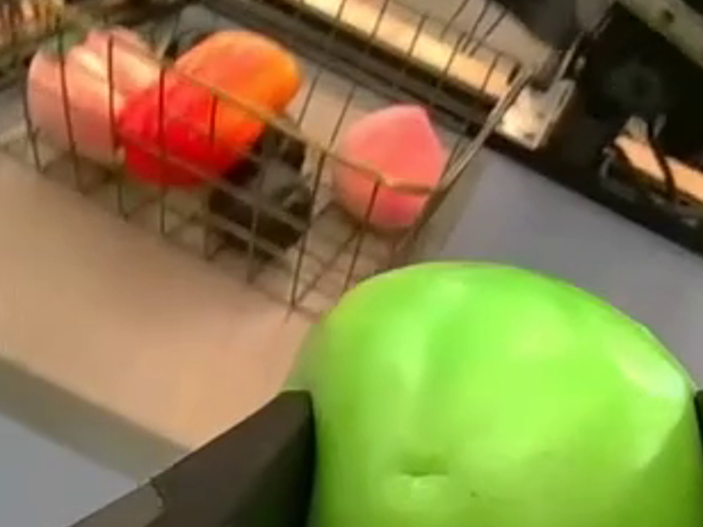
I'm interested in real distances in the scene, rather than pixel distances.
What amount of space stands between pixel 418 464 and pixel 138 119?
1.176 ft

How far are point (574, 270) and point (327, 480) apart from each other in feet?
1.614

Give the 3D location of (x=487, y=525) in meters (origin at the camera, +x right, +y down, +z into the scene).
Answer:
(0.015, 0.029, 0.078)

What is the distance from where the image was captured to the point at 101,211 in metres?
0.455

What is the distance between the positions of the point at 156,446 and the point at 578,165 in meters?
0.449

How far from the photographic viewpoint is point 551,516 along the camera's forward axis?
0.256 ft

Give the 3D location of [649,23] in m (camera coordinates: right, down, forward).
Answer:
(0.112, -0.090, 0.271)

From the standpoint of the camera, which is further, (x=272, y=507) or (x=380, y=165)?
(x=380, y=165)

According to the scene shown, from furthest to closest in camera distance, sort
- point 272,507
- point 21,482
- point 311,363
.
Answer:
point 21,482 → point 311,363 → point 272,507

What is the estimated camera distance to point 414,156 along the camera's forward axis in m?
0.475

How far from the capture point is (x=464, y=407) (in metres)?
0.085

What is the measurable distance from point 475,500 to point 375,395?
0.019 m

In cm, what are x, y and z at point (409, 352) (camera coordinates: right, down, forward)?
(0.8, 1.1, 9.3)

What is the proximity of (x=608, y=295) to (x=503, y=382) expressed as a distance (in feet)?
1.596

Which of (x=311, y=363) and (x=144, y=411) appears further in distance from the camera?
(x=144, y=411)

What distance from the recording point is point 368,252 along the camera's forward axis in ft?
1.623

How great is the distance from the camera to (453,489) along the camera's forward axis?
80 millimetres

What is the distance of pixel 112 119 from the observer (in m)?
0.417

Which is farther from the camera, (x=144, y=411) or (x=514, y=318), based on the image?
(x=144, y=411)

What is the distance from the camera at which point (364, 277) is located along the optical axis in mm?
475

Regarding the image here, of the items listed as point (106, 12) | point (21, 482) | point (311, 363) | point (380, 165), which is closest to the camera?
point (311, 363)

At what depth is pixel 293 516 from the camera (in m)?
0.092
